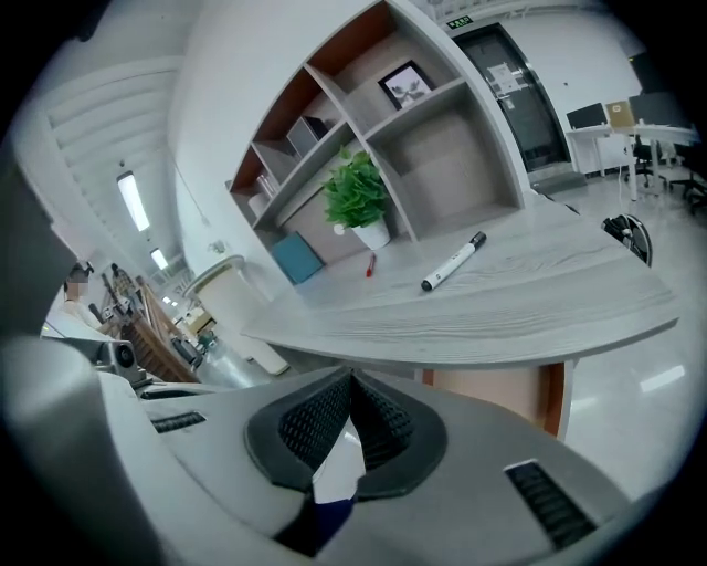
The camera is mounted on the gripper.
Q: Hey, which is nearer the camera, point (209, 212) or point (391, 152)?
A: point (391, 152)
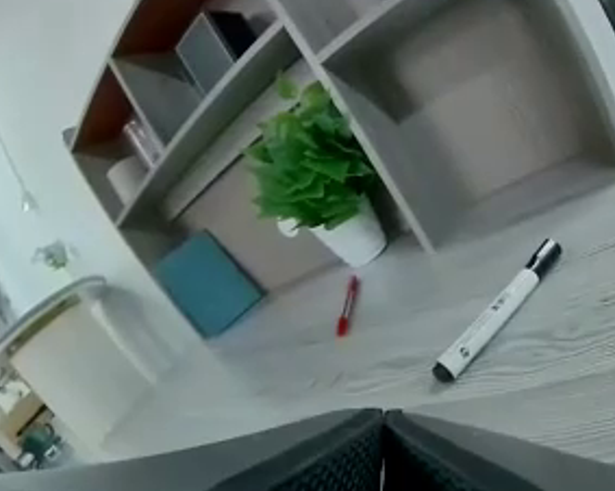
Q: Hey, which is nearer the camera, point (587, 48) or point (537, 322)?
A: point (537, 322)
